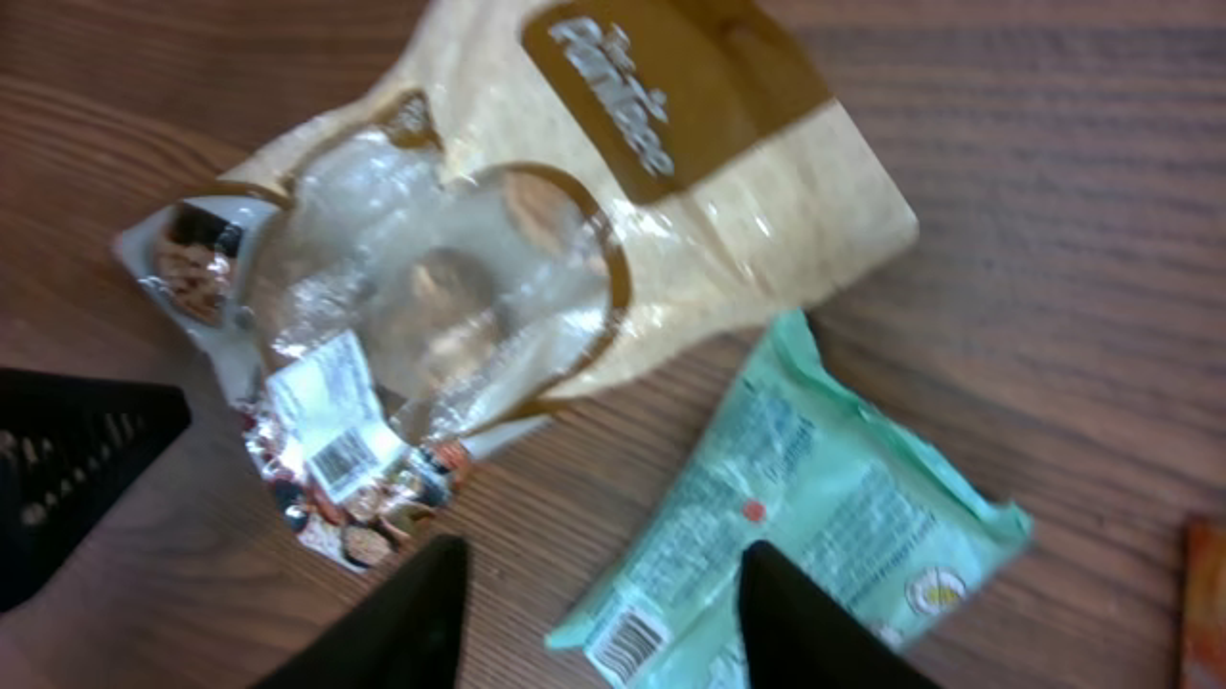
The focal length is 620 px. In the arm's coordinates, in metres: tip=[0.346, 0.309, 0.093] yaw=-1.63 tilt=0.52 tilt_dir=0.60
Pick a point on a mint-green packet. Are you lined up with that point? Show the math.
Mint-green packet: at (811, 477)
Where the gripper would land: (703, 464)
Offset right in the image ≈ 0.028 m
Offset up in the image ≈ 0.001 m
Image right, in the arm's axes = (cos(yaw), sin(yaw)) = (cos(-1.63), sin(-1.63)) = (-0.059, -0.998)
Image up, in the arm's axes = (-sin(yaw), cos(yaw)) = (0.998, -0.059)
Move = offset right × image right + offset up × image up = 0.028 × (-0.059, -0.998) + 0.001 × (0.998, -0.059) = (-0.001, -0.028) m
New position = tip + move = (0.346, 0.309) + (-0.001, -0.028) = (0.345, 0.281) m
Distance to move = √((-0.001)² + (-0.028)²) = 0.028 m
Lined up (within 0.02 m)? 0.028 ≥ 0.02, so no
